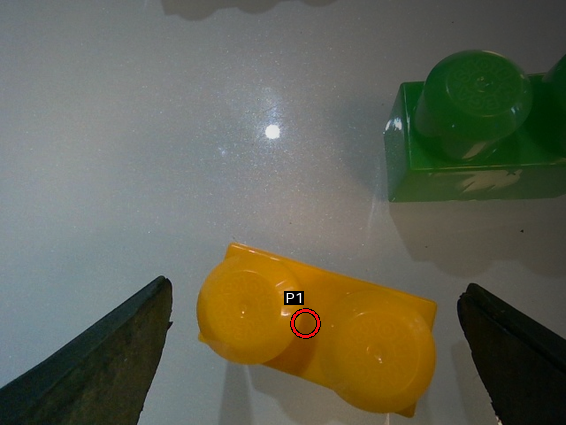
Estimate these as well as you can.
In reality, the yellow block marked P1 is 29 mm wide.
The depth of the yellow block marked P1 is 94 mm.
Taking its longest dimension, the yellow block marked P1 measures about 59 mm.
